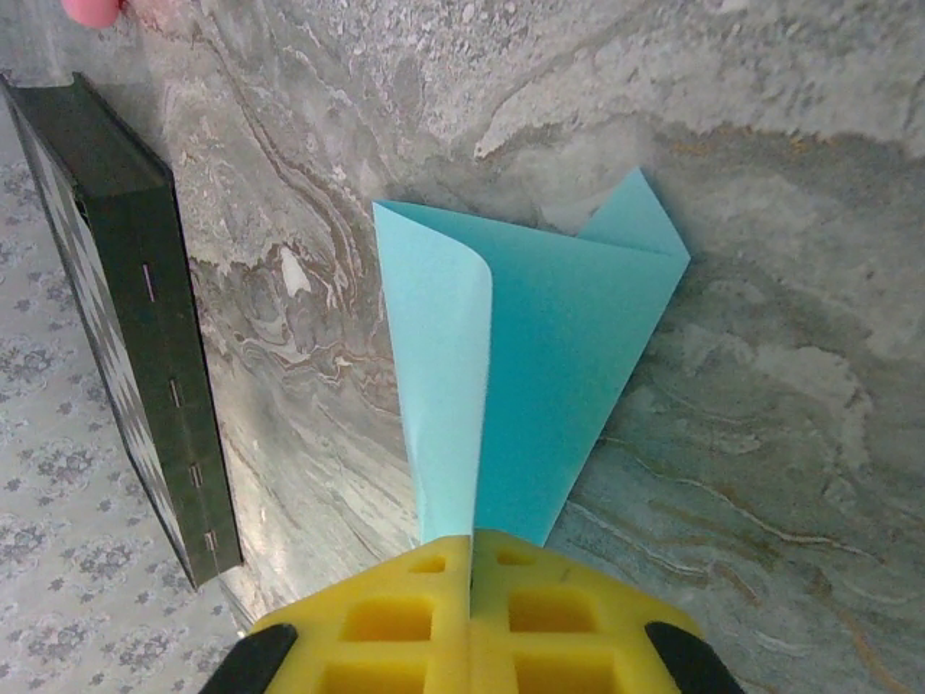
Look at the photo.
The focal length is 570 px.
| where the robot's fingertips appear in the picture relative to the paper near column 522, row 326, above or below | below |
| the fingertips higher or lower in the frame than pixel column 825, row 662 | higher |
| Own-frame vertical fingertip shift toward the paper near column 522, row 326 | up |
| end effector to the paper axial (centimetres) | 3 |
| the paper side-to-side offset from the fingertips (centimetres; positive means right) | 1 |
